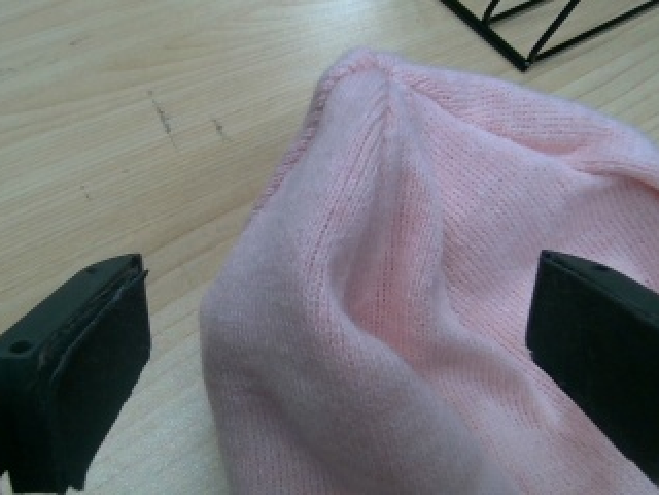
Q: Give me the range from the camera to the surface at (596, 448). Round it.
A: 0.13 m
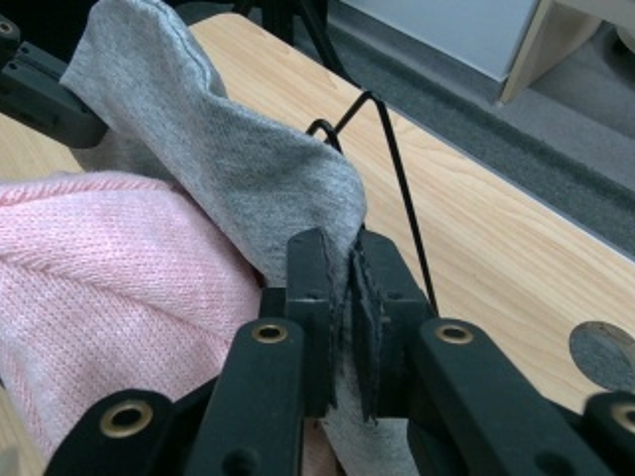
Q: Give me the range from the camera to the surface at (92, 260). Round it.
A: 0.10 m
